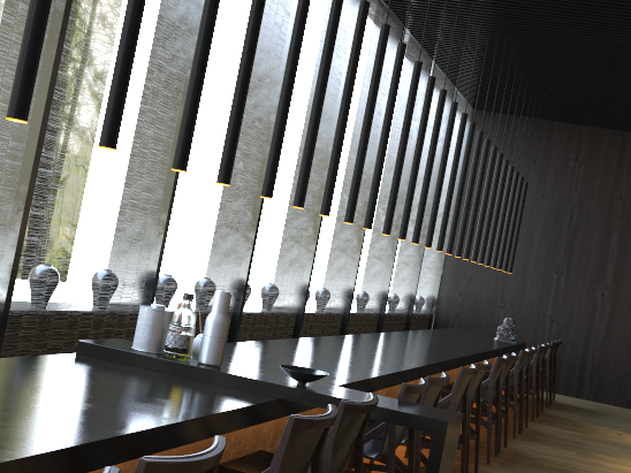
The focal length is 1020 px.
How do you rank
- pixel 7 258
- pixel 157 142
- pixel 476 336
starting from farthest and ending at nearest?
pixel 476 336
pixel 157 142
pixel 7 258

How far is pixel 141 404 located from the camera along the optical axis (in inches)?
150

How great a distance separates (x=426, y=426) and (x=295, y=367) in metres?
0.76

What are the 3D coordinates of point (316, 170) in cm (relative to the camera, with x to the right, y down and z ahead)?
(1, -59, 927)

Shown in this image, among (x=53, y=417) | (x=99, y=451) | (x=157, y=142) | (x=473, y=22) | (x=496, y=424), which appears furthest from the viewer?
(x=473, y=22)

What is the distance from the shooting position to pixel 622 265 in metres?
14.3

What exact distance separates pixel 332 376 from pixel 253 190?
2679mm

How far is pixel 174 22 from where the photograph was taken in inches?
251

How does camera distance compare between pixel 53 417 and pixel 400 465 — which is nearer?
pixel 53 417

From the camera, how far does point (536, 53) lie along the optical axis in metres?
10.9

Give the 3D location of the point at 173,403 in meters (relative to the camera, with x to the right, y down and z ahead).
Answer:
(-0.53, 0.63, 3.94)

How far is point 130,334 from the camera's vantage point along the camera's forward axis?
21.6 feet

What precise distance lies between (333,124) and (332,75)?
487 mm

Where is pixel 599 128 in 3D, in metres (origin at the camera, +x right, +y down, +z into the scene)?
(4.14, -1.58, 14.57)

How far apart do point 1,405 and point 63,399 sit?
0.31m

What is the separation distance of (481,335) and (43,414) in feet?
34.2

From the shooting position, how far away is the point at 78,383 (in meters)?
4.02

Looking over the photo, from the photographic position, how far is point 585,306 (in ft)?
47.4

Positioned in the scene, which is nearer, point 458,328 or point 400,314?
point 400,314

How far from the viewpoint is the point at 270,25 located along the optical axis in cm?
811

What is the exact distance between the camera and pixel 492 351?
1061cm

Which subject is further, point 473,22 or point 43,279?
point 473,22

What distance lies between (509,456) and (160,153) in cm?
389
